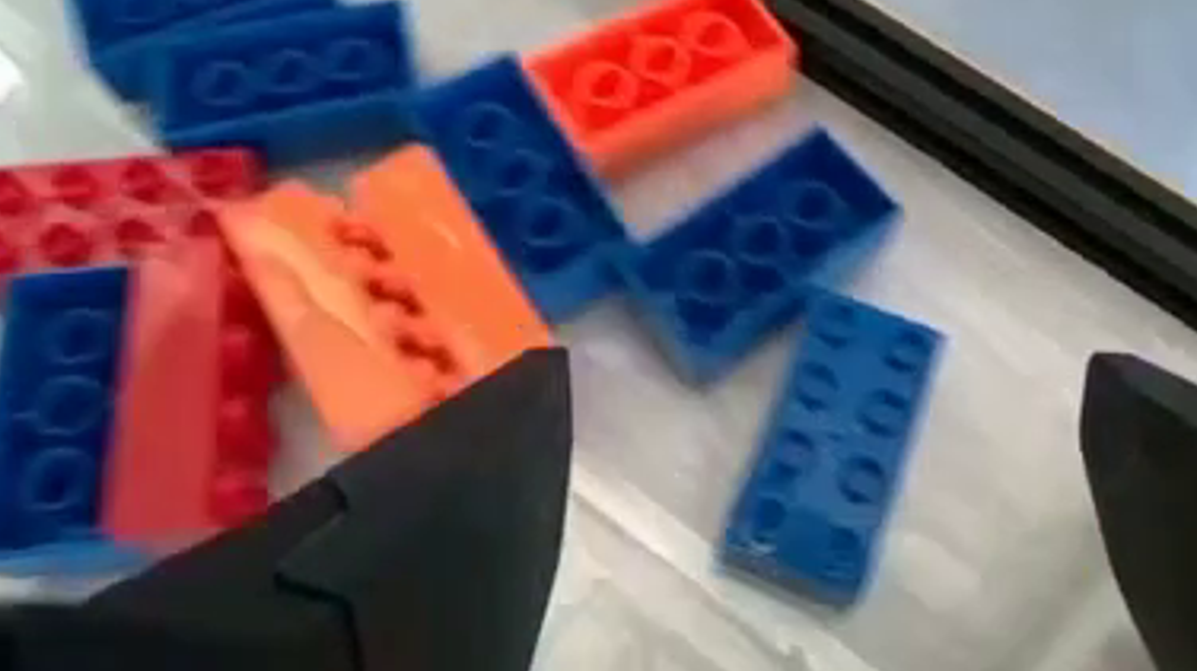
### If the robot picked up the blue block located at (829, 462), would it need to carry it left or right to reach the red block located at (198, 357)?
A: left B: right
A: left

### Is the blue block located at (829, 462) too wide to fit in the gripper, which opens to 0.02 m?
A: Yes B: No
A: Yes

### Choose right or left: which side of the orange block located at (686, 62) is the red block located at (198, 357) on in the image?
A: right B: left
B: left

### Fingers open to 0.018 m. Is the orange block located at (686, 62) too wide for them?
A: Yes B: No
A: Yes

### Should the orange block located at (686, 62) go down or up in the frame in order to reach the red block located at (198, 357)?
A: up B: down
B: down

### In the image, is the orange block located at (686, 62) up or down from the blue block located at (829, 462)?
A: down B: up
B: up

